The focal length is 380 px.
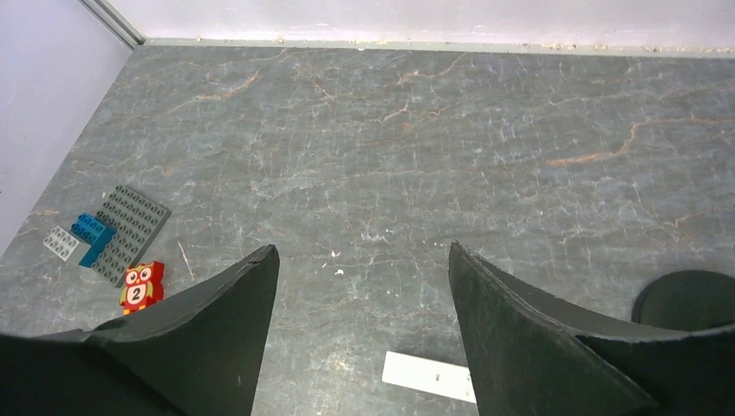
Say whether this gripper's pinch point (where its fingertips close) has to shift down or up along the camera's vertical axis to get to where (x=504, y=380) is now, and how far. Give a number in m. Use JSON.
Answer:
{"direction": "down", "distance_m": 0.024}

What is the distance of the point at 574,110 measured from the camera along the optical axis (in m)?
0.457

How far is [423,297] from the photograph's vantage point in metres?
0.415

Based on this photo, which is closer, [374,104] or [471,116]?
[471,116]

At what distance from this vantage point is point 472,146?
0.474 m

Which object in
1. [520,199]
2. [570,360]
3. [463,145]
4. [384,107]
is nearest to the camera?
[570,360]

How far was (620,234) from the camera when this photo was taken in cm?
38.7

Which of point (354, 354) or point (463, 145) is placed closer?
point (354, 354)

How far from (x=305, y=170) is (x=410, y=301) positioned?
0.235 metres

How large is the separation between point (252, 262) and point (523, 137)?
0.424 metres

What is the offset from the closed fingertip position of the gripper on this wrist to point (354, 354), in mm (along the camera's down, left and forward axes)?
(143, 10, 261)

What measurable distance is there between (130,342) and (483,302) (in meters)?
0.084

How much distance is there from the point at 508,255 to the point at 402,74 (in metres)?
0.306

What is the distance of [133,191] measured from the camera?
0.598 metres

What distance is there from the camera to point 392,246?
1.475ft

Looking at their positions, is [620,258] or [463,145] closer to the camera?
[620,258]

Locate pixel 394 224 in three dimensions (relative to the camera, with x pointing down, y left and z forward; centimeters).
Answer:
(2.0, -3.6, 46.0)

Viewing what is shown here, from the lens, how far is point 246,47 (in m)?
0.679

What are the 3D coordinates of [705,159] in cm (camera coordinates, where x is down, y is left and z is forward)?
(-5.3, -36.1, 39.4)

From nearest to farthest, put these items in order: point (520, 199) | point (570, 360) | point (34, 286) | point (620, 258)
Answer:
point (570, 360) < point (620, 258) < point (520, 199) < point (34, 286)

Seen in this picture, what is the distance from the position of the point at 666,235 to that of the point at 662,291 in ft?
0.213

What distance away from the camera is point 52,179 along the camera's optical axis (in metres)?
0.678

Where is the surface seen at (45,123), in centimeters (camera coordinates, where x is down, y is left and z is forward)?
(-16.0, 60.3, 69.8)

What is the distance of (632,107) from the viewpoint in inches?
17.26

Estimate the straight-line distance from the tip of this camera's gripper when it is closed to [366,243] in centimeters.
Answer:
31.2

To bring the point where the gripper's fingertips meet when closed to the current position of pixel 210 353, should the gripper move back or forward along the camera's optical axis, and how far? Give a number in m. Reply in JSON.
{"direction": "back", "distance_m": 0.064}

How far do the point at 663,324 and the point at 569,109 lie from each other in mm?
260
